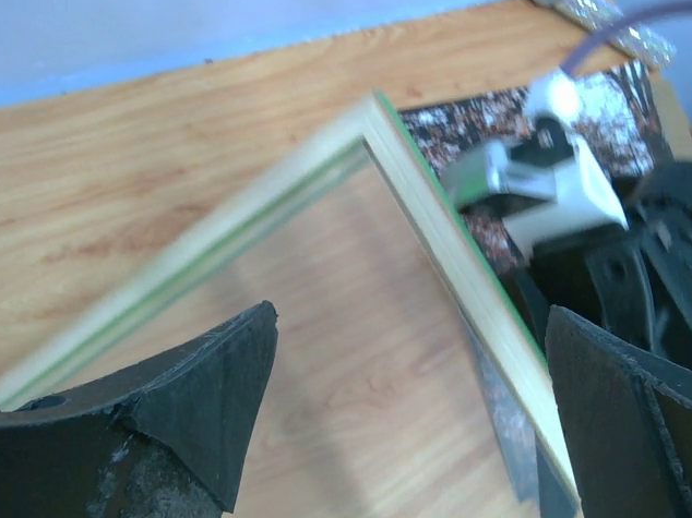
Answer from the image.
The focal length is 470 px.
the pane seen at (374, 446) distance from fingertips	280 millimeters
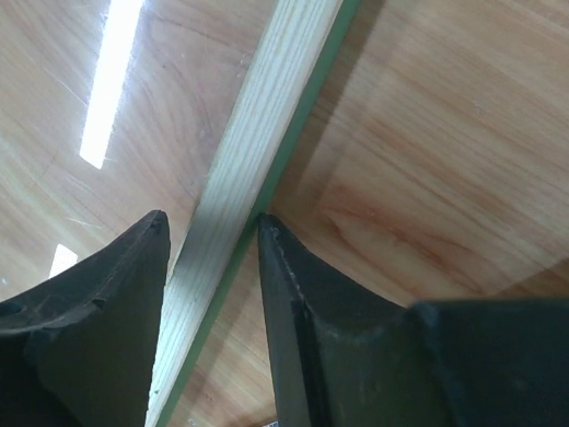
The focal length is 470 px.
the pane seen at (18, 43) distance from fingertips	103 millimeters
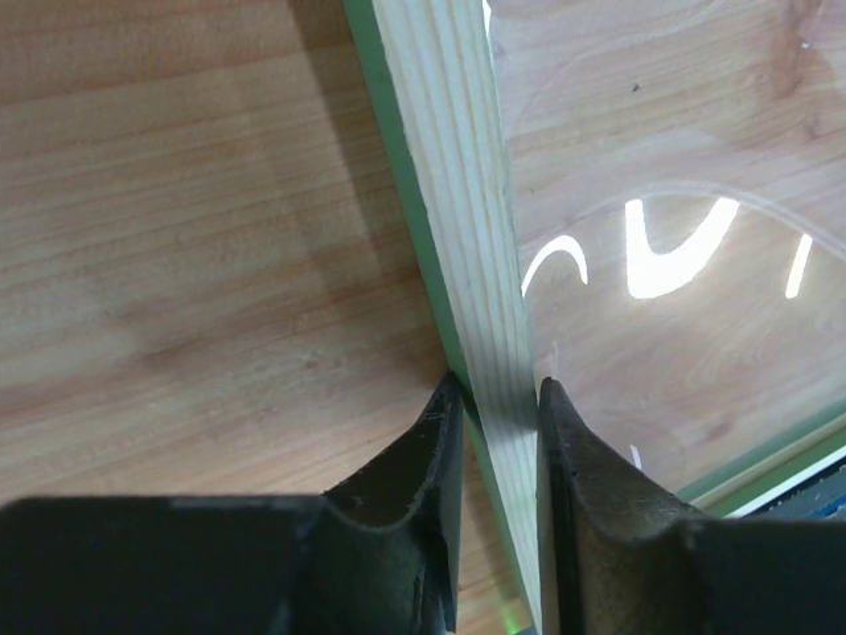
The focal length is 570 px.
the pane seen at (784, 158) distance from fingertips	100 millimeters
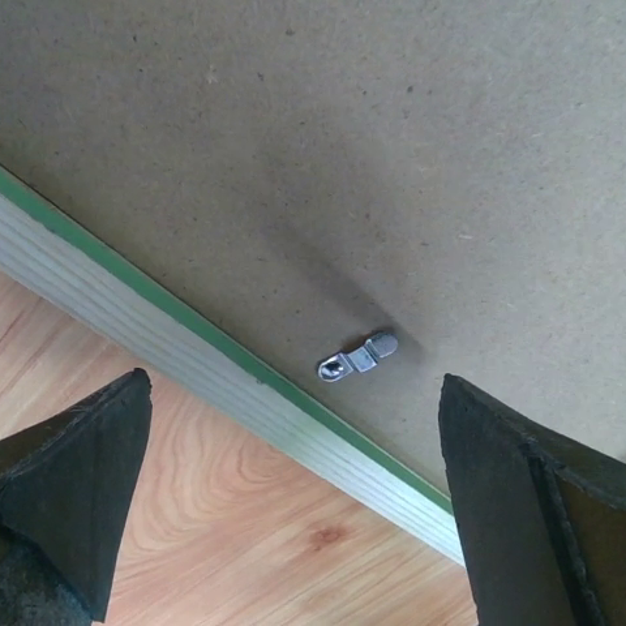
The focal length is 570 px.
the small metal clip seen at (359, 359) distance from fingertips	23 millimeters
